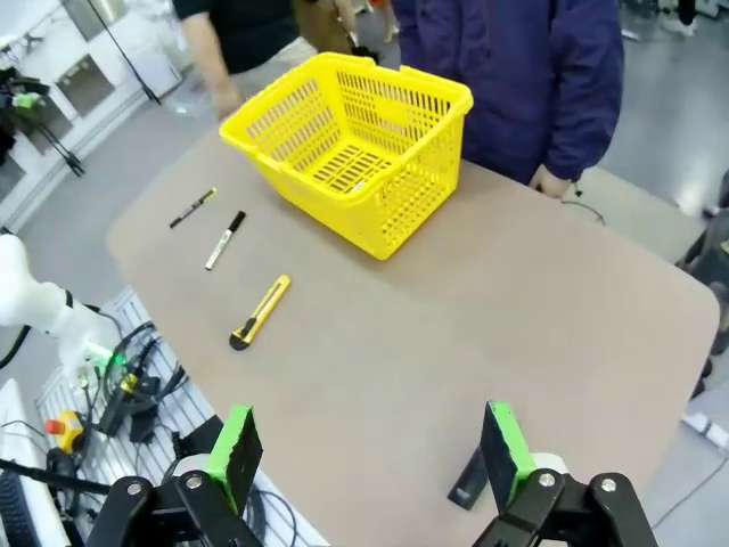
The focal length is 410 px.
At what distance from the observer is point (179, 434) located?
737 millimetres

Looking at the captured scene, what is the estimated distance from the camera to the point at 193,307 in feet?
2.301

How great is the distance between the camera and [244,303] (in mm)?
674

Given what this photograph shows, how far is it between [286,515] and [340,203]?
509mm

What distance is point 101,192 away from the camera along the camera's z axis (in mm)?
2778

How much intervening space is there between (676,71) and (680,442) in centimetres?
242.0

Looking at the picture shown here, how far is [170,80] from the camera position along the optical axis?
3402 millimetres

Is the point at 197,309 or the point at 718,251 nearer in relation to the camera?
the point at 197,309

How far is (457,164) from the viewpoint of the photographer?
2.007ft

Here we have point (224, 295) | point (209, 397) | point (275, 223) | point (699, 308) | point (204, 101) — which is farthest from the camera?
point (204, 101)

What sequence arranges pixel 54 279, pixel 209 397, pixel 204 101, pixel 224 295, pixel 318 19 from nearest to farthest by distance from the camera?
pixel 209 397 → pixel 224 295 → pixel 318 19 → pixel 54 279 → pixel 204 101

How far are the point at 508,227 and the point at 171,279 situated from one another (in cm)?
62.6

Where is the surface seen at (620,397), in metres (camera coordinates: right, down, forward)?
(0.321, 0.141, 0.441)

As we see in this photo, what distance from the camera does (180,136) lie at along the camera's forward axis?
2817 mm

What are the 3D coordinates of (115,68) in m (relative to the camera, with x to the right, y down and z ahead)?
(-2.345, -2.031, 3.005)

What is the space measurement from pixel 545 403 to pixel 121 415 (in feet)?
2.690

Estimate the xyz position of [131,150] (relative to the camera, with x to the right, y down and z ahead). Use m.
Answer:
(-1.971, -1.132, 2.980)

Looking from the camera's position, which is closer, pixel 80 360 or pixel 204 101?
pixel 80 360

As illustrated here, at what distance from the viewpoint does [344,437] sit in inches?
20.29

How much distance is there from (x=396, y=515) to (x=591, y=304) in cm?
37.6

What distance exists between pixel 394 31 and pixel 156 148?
2.072 metres

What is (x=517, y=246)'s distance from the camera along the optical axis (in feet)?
1.938
